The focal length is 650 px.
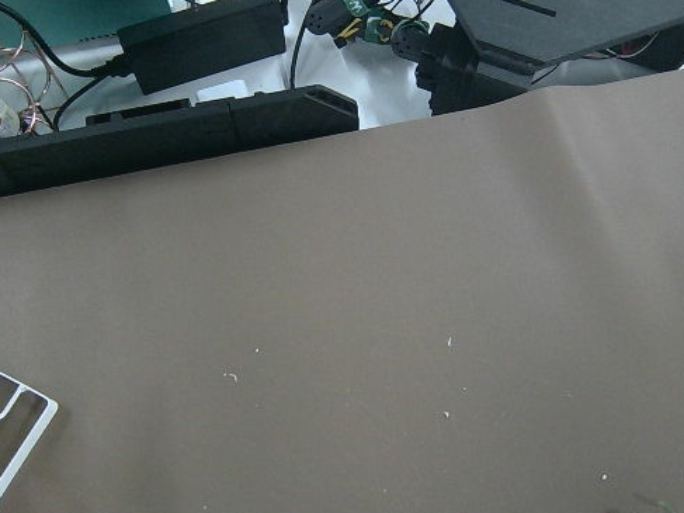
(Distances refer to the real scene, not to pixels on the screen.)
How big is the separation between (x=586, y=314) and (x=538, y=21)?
27.3cm

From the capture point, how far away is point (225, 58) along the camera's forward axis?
2.343 feet

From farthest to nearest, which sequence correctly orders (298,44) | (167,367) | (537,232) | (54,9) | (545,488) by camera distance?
(298,44), (54,9), (537,232), (167,367), (545,488)

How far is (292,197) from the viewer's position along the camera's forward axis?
547 millimetres

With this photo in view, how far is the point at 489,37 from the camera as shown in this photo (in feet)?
1.924

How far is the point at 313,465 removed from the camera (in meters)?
0.461

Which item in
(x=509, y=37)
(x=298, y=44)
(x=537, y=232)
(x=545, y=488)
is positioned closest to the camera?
(x=545, y=488)

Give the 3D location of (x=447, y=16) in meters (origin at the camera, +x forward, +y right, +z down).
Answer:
(0.745, 0.120, -0.273)

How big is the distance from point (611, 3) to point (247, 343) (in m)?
0.450

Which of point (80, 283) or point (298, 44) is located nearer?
point (80, 283)

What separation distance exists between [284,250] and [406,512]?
218 millimetres

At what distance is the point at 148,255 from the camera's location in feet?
1.731

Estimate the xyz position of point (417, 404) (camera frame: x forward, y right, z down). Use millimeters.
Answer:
(477, 56, 109)

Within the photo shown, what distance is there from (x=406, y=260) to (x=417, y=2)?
36.2 cm

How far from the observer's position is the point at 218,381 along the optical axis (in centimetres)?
48.6

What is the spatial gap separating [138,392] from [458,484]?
0.241 metres

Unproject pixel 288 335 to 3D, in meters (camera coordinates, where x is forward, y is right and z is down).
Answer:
(0.500, -0.041, 0.060)

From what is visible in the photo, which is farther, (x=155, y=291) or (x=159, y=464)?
(x=155, y=291)

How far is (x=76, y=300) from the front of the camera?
0.513 m

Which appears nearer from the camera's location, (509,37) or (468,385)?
(468,385)

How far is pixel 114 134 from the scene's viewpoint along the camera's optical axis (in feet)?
1.714

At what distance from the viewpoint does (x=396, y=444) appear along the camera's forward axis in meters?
0.466

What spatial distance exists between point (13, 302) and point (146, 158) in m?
0.155
